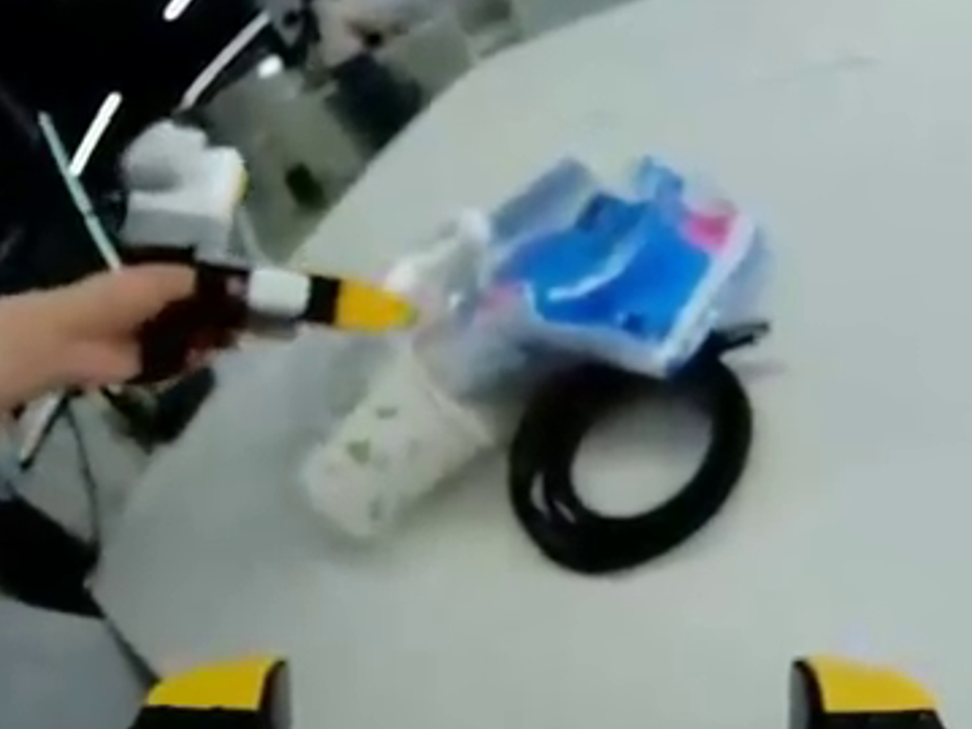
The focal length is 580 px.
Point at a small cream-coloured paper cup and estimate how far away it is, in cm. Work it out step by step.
Position in the image: (407, 434)
Endpoints: (350, 415), (426, 492)
Apparent size = √((426 − 350)² + (492 − 415)²) = 108 px
True size ≈ 4.9 cm
Depth = focal length × true size / apparent size = 580 × 4.9 / 108 = 26.3 cm
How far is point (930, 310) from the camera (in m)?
0.20
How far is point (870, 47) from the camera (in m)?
0.37
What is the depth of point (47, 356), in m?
0.24
